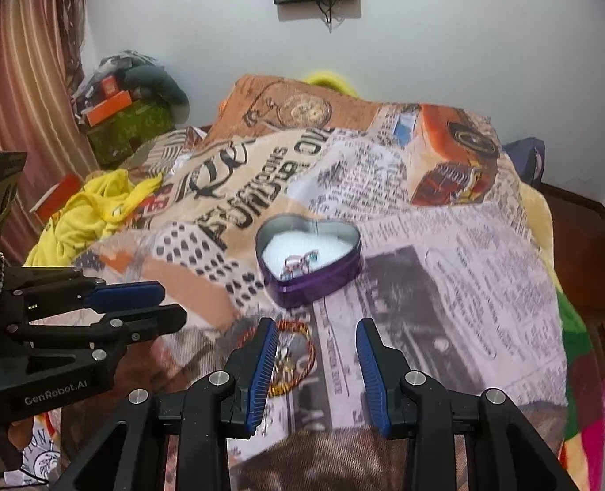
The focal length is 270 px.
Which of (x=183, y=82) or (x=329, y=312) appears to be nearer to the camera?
(x=329, y=312)

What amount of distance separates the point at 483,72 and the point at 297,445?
61.22 inches

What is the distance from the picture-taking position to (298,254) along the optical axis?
24.9 cm

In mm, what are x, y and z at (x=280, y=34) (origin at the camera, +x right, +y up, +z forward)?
(-126, 1096, 1097)

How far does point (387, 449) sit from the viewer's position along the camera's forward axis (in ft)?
0.399

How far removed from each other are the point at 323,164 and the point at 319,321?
22.2 centimetres

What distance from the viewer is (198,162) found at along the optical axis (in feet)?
1.866

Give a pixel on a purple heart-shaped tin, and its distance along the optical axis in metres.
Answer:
[317,287], 0.224 metres

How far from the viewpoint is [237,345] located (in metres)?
0.193

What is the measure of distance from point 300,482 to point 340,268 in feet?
0.546

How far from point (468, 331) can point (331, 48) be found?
1.409 m

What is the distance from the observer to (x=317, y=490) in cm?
10.5

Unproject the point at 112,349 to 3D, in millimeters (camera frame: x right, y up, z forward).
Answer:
(-90, -47, 98)

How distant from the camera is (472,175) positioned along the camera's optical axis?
367 millimetres

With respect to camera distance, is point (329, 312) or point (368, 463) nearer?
point (368, 463)

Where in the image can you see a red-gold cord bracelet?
(310,352)

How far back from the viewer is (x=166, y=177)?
2.201ft

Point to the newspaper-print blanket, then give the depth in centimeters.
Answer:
[454,277], 22.8 centimeters

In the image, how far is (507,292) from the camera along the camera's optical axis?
206 millimetres

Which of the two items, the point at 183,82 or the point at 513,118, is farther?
the point at 183,82
